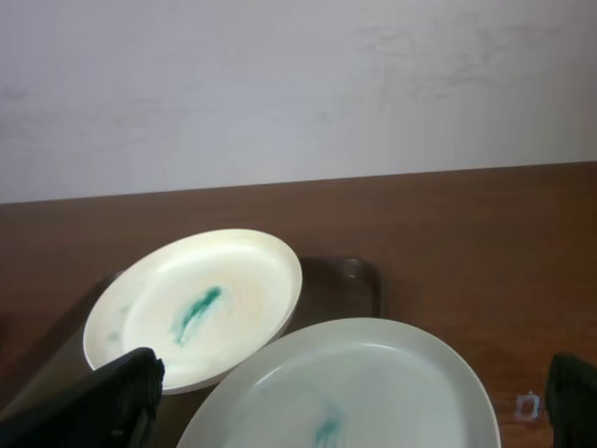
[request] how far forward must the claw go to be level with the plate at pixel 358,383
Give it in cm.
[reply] 13.5 cm
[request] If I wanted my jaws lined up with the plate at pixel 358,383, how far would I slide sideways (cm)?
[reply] Right by 0.5 cm
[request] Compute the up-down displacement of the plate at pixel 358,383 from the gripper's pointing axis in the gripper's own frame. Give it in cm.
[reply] Down by 14.5 cm
